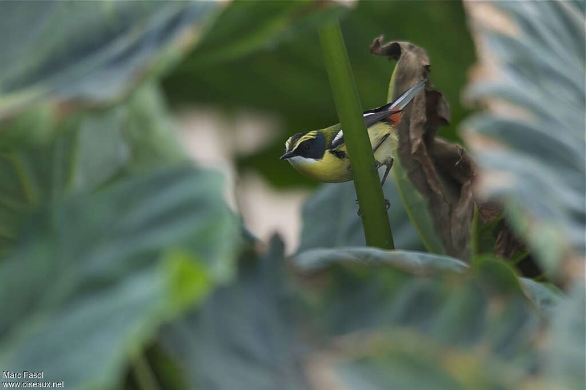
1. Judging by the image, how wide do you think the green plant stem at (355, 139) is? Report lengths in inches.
Around 0.5 inches, I'd say.
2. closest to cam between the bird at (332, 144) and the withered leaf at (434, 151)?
Closer: the withered leaf
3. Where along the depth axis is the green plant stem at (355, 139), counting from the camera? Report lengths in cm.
Approximately 62.9 centimetres.
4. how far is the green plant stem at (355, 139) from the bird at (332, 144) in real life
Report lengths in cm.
Just about 27.3 centimetres.
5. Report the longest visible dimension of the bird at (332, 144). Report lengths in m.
It measures roughly 0.117 metres.
